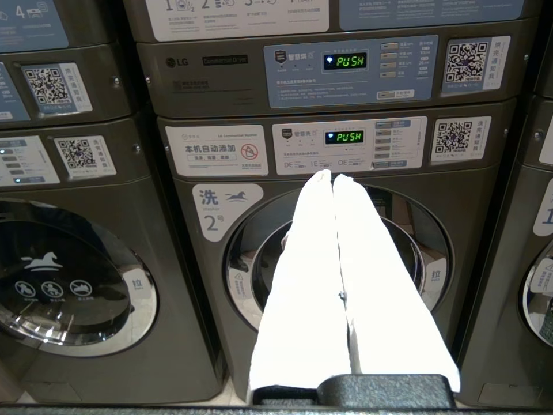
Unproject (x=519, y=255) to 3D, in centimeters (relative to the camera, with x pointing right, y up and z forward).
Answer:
(54.8, -10.8, 81.9)

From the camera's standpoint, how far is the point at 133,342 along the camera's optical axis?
3.598 ft

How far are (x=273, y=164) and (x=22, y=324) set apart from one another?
2.941 ft

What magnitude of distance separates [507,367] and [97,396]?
49.96 inches

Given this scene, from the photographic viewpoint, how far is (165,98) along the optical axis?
697 millimetres

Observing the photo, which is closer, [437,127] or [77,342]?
[437,127]

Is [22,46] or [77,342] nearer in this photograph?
[22,46]

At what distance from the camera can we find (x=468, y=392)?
1122 millimetres

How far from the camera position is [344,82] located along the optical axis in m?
0.64

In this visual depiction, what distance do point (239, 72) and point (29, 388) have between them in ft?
4.27

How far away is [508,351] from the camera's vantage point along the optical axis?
38.89 inches

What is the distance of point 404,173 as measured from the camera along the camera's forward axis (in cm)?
73.5

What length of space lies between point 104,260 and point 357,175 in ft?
2.10

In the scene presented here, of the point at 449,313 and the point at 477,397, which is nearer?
the point at 449,313

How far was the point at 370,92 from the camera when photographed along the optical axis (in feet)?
2.13

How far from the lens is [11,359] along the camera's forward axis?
1211 mm

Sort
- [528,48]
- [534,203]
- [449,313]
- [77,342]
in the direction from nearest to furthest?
[528,48], [534,203], [449,313], [77,342]

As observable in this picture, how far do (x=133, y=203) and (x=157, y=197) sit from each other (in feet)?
0.17

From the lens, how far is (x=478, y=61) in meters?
0.62

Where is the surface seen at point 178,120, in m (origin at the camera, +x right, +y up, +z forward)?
(-0.181, 0.162, 0.719)

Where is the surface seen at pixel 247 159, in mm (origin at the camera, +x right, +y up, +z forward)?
(-53, 94, 743)

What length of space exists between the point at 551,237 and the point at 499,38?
443 mm

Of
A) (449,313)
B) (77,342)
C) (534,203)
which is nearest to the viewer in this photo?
(534,203)
